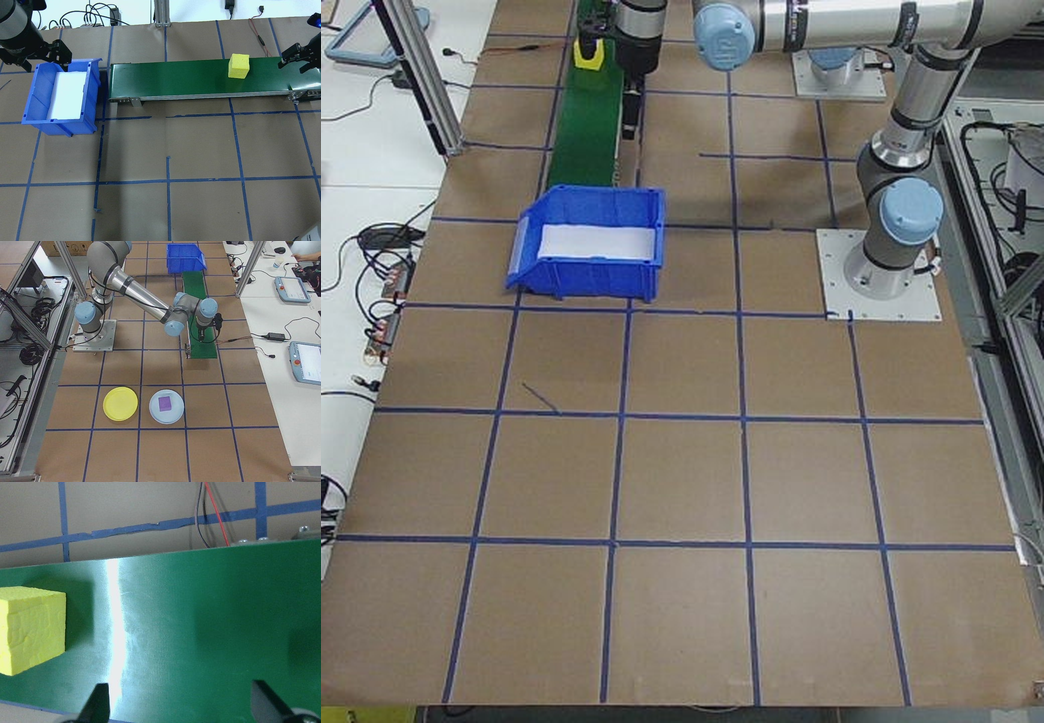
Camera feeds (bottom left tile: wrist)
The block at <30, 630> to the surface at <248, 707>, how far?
approximately 0.187 m
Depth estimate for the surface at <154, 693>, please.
approximately 0.201 m
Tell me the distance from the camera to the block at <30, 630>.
approximately 0.196 m
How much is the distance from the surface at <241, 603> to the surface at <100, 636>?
approximately 0.128 m
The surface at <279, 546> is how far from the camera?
approximately 0.160 m
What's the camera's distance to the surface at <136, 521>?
approximately 0.269 m
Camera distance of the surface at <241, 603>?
approximately 0.173 m
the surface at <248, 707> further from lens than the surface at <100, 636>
no
